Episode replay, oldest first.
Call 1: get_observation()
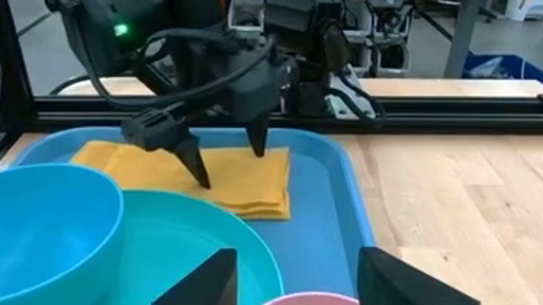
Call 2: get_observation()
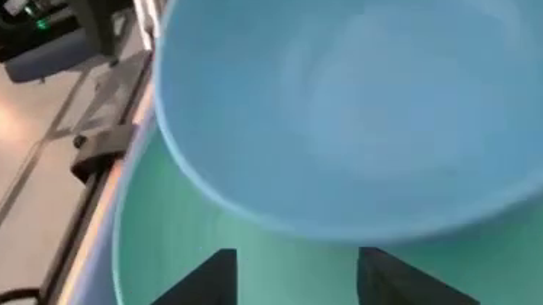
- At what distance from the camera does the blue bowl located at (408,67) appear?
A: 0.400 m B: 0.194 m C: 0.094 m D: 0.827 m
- B: 0.194 m
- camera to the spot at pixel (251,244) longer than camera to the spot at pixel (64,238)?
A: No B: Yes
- A: No
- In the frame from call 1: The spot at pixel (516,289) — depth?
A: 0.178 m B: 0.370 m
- B: 0.370 m
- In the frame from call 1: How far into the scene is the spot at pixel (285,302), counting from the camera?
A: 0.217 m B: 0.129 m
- A: 0.217 m
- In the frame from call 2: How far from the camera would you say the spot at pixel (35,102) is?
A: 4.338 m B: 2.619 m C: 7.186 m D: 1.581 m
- B: 2.619 m
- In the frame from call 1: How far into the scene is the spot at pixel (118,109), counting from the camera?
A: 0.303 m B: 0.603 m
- B: 0.603 m
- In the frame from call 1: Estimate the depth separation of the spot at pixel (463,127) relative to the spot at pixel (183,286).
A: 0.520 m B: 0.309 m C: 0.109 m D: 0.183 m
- A: 0.520 m
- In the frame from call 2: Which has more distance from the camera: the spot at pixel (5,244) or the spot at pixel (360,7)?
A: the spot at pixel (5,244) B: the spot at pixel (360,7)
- A: the spot at pixel (5,244)
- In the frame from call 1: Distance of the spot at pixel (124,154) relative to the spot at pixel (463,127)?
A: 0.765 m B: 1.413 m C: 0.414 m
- C: 0.414 m
